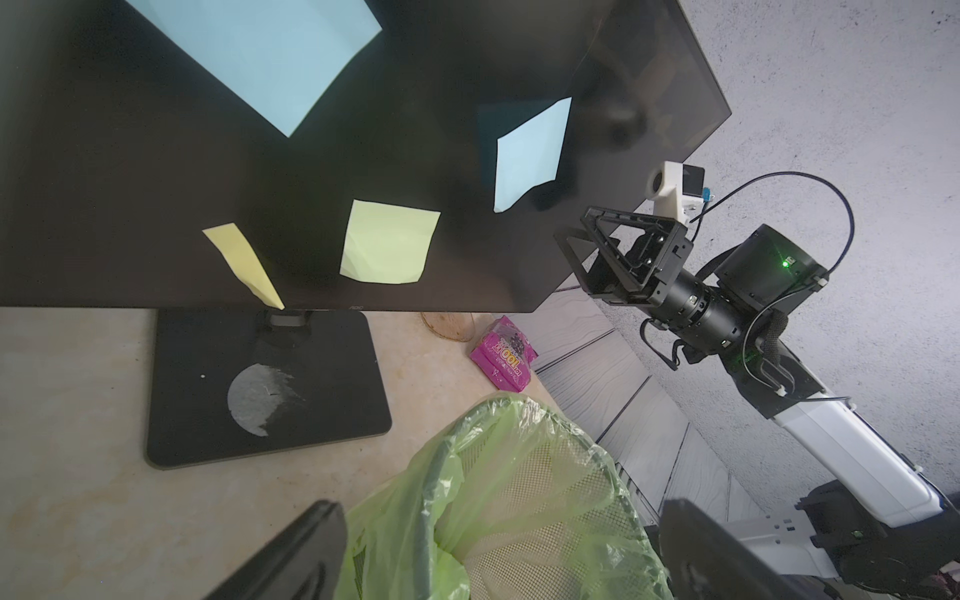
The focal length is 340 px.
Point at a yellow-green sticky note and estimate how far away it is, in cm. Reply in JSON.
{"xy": [388, 232], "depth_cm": 29.4}
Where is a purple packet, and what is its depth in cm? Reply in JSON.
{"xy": [504, 355], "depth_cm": 68.5}
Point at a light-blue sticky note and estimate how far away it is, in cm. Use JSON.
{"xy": [278, 46], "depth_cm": 16.8}
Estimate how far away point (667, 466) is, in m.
0.780
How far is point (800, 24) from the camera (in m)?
0.546
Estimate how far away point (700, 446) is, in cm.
74.2
